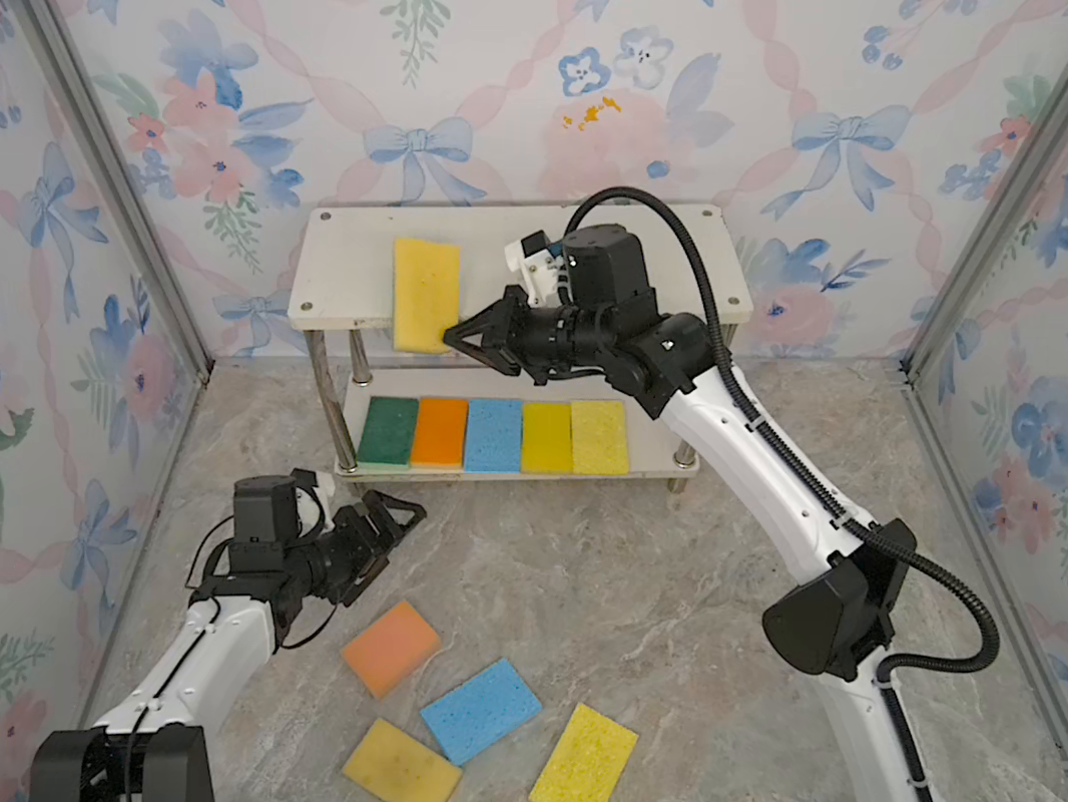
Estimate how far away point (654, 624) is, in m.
0.947
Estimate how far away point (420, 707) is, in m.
0.870
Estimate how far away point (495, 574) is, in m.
0.991
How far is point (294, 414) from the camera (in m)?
1.165
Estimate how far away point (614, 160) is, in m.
1.003
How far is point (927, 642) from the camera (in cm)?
93.1
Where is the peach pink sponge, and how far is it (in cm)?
(389, 651), 90.9 cm
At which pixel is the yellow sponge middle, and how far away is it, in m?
(598, 425), 1.047 m
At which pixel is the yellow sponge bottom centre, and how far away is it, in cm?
(579, 782), 81.4 cm
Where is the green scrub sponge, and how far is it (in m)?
(391, 423), 1.041 m
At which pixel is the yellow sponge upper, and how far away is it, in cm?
(546, 428), 104.0 cm
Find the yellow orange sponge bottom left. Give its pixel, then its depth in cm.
(408, 776), 81.3 cm
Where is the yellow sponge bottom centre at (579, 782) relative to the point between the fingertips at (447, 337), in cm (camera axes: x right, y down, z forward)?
14.1, 48.0, 3.2
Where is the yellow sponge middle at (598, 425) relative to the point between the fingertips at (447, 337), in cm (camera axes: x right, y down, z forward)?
18.7, 8.7, 26.5
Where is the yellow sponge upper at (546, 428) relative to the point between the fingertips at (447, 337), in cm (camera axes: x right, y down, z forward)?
11.4, 9.1, 25.8
